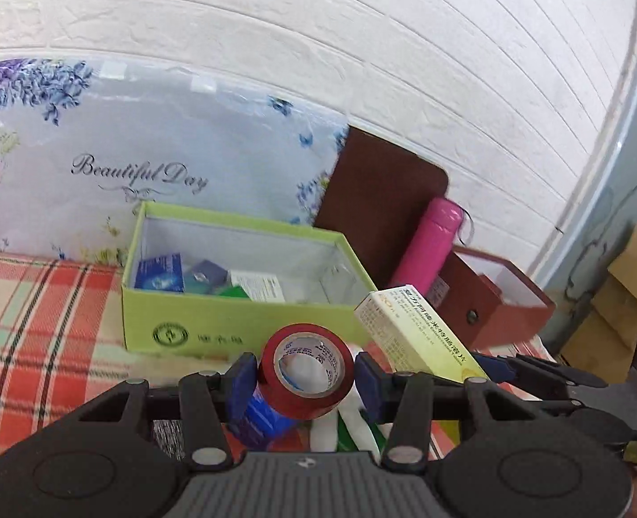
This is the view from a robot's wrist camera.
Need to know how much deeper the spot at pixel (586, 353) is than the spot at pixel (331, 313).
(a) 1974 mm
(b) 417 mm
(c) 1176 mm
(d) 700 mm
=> (d) 700 mm
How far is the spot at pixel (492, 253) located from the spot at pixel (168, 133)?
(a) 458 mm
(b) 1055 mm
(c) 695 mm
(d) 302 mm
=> (c) 695 mm
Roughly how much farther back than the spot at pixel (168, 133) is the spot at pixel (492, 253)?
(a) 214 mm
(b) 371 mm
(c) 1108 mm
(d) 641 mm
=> (b) 371 mm
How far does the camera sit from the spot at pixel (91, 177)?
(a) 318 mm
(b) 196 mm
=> (a) 318 mm
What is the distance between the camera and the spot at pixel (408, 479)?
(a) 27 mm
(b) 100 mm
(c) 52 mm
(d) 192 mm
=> (c) 52 mm
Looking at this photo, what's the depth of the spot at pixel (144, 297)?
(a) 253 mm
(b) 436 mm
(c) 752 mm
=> (a) 253 mm
